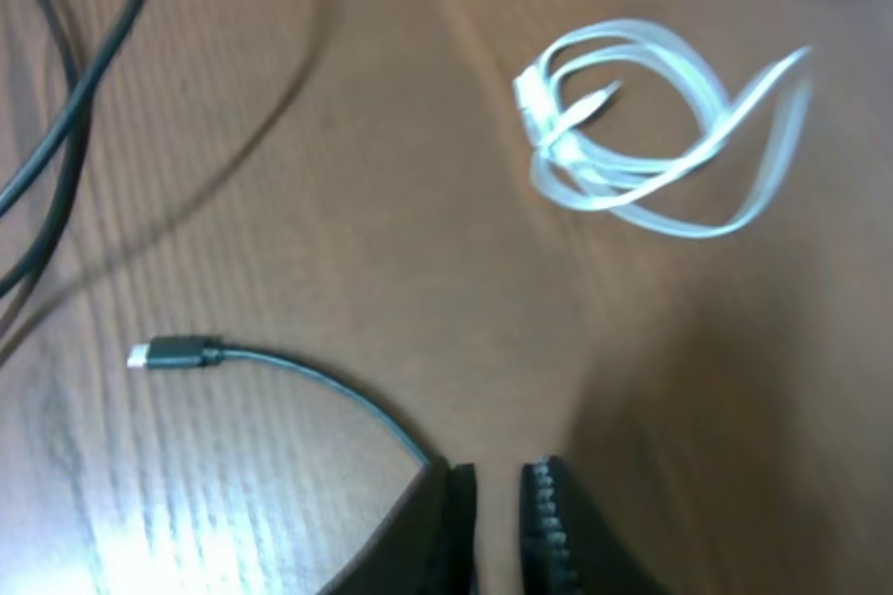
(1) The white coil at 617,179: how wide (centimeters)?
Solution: 14.3 cm
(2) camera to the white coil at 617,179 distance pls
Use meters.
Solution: 0.251 m
